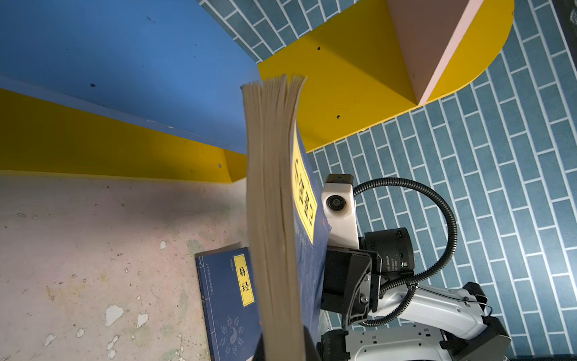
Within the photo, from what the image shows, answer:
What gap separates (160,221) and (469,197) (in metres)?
0.808

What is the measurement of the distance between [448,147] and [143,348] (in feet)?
2.767

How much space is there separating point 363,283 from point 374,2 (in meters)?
0.430

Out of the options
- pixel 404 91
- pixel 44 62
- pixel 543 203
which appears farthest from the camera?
pixel 543 203

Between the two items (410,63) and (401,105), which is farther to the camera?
(401,105)

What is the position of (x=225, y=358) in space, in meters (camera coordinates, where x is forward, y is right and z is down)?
(0.345, -0.102, 0.272)

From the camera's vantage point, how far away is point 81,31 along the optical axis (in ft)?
0.551

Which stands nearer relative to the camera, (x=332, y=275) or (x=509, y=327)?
(x=332, y=275)

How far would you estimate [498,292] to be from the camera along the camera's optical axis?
0.655 metres

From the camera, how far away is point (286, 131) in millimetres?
81

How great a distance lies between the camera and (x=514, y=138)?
2.137 feet

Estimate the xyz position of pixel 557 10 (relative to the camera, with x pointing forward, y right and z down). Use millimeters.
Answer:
(632, 669, -392)

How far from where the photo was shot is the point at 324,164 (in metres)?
0.841

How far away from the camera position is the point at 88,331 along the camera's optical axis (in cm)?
21.7

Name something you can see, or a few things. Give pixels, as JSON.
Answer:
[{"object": "page block", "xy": [273, 210]}]

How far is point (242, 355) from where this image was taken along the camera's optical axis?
375mm

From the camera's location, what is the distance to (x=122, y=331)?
0.242 meters

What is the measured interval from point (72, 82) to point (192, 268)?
0.284 meters
